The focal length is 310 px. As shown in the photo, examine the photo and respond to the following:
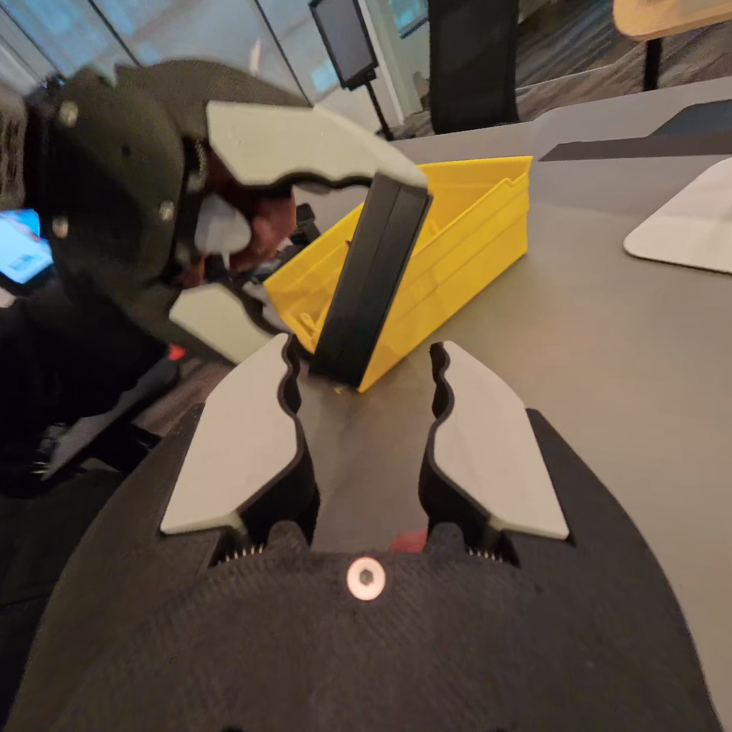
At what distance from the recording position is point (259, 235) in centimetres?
17.7

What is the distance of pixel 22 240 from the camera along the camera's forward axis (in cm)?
135.7

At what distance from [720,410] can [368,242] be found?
0.802 ft

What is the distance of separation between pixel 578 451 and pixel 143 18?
544.6cm

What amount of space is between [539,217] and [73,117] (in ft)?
1.513

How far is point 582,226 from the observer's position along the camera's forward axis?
1.186 feet

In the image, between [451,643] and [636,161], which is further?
[636,161]

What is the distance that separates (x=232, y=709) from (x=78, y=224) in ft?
0.548

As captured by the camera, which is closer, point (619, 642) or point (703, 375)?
point (619, 642)

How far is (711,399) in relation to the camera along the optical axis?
20.1cm

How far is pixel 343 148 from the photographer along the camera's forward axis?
126 mm

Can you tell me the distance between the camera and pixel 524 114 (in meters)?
2.516

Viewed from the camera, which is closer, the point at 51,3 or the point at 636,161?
the point at 636,161

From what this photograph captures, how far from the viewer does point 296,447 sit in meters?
0.076

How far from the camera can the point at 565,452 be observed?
76 mm

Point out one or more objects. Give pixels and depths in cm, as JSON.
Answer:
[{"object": "grey table", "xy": [597, 395], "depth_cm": 23.5}, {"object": "switch", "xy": [372, 275], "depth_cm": 12.3}, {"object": "white mat", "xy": [697, 227], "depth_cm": 28.3}, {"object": "black chair", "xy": [472, 57], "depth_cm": 99.8}, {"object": "yellow bin", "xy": [476, 242], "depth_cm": 32.3}, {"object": "stand", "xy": [343, 37], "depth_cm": 134.5}]

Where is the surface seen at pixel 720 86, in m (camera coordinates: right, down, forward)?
(0.461, -0.365, 0.406)

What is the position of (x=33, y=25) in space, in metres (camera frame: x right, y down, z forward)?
(-3.256, -3.335, 3.023)
